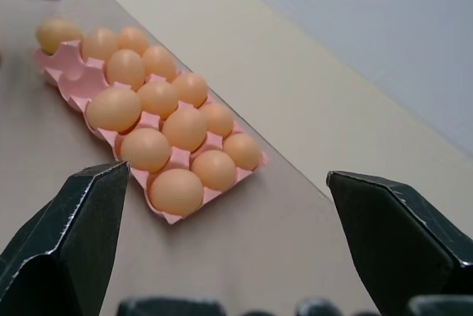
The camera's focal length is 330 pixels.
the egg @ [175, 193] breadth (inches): 1.7
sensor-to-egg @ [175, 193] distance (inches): 9.8
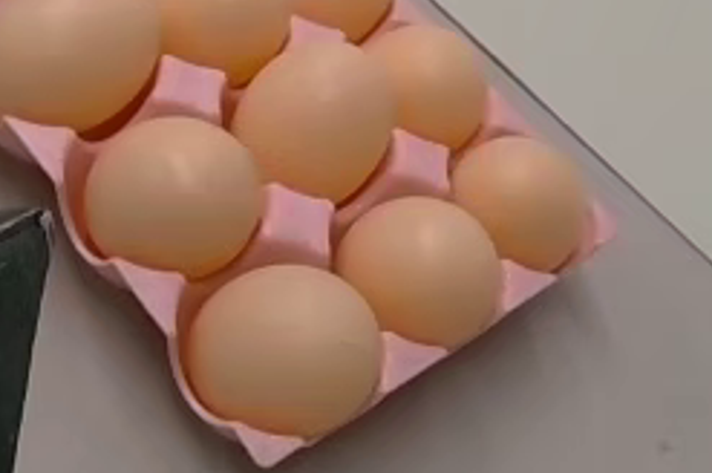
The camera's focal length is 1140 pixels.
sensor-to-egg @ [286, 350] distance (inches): 9.5
